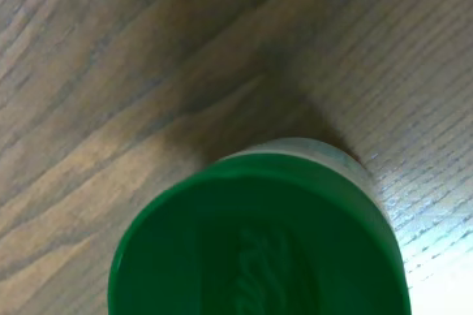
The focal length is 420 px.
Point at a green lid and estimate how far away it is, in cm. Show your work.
Location: (261, 305)
Opposite edges: (108, 300), (408, 300)
Span in pixels = 408 - 108 = 300 px
Real span ≈ 6.0 cm
Depth = focal length * real span / span in pixels = 420 * 6.0 / 300 = 8.4 cm
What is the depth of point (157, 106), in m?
0.170
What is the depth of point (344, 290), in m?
0.080
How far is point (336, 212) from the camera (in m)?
0.078
